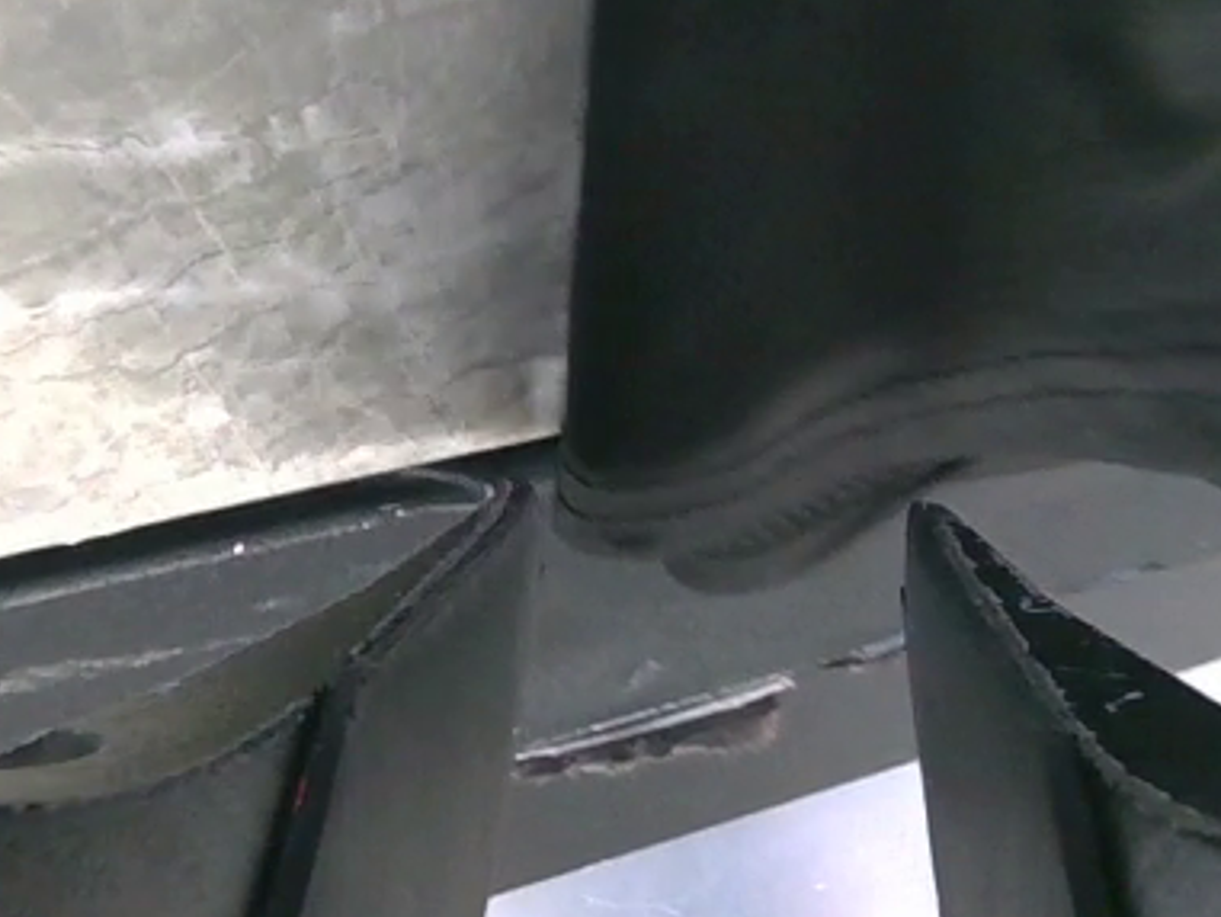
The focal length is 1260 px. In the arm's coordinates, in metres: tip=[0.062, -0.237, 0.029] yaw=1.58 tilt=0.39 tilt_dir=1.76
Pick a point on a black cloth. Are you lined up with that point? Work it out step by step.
Black cloth: at (1174, 30)
Where the gripper would land: (674, 429)
Gap right in the picture ≈ 0.062 m
Gap up in the picture ≈ 0.043 m
Picture right, in the arm's axes = (cos(yaw), sin(yaw)) = (cos(1.58), sin(1.58)) = (-0.009, 1.000)
Picture up, in the arm's axes = (-sin(yaw), cos(yaw)) = (-1.000, -0.009)
Move = gap right × picture right + gap up × picture up = 0.062 × (-0.009, 1.000) + 0.043 × (-1.000, -0.009) = (-0.044, 0.062) m
Target = tip + move = (0.062, -0.237) + (-0.044, 0.062) = (0.018, -0.175) m
Distance to move = √((-0.044)² + 0.062²) = 0.076 m
Lined up (within 0.02 m)? 0.076 ≥ 0.02, so no
